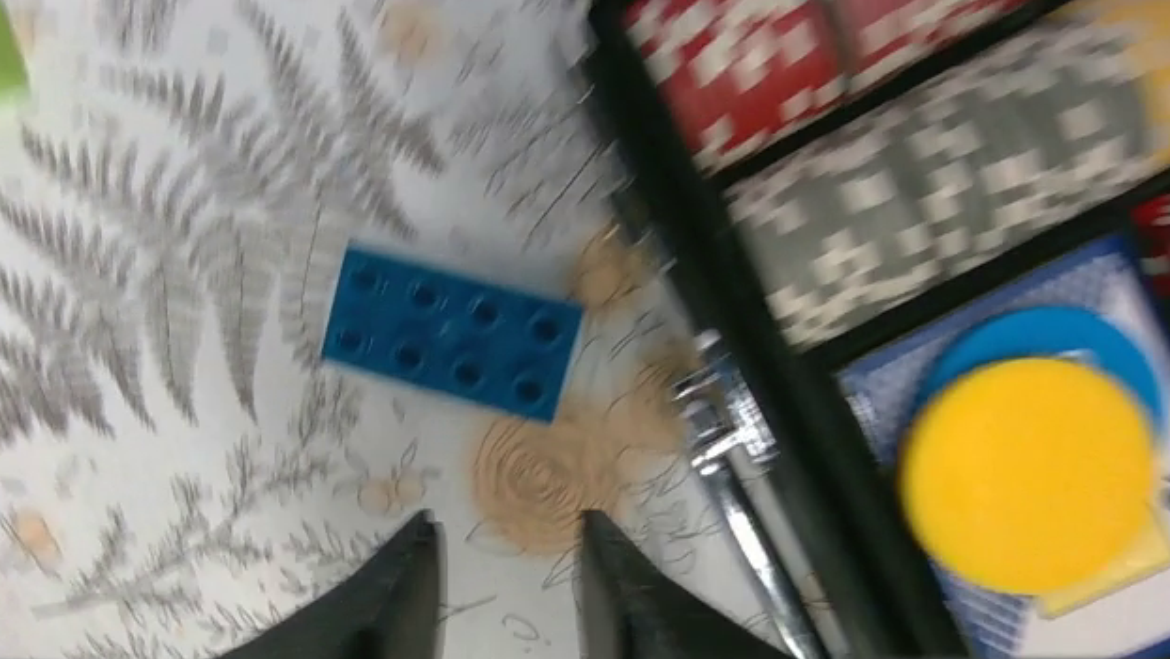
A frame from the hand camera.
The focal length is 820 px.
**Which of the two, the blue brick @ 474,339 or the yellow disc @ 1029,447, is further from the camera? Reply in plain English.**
I think the blue brick.

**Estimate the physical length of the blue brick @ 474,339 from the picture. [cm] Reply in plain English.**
It comes to about 6.3cm.

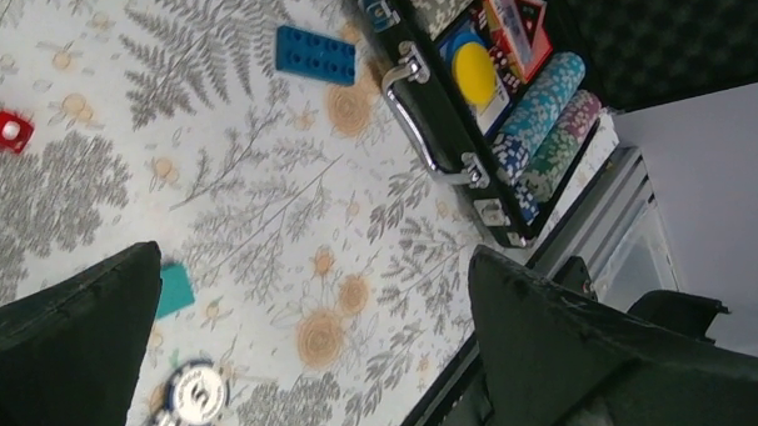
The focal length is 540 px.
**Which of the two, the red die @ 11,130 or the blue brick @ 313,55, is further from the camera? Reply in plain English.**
I think the blue brick.

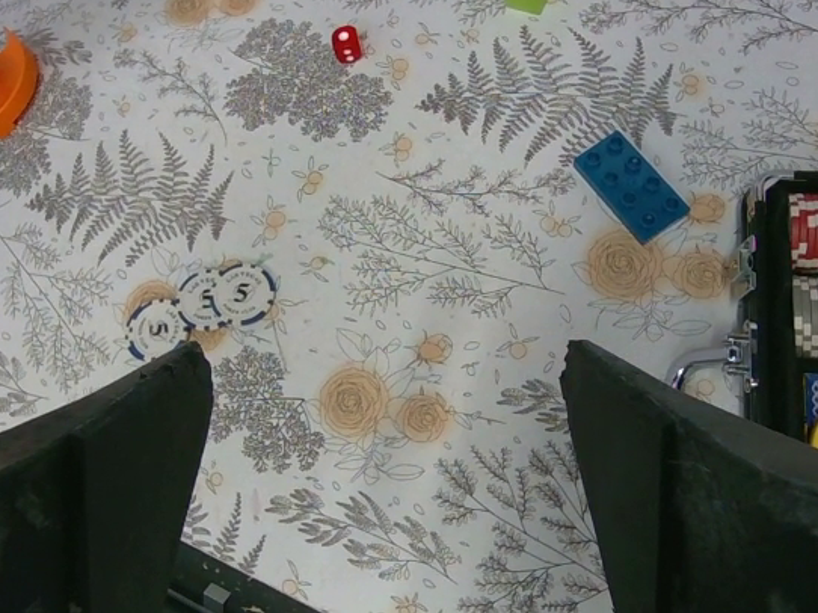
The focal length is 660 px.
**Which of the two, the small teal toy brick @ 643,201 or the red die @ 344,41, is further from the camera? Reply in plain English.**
I think the red die.

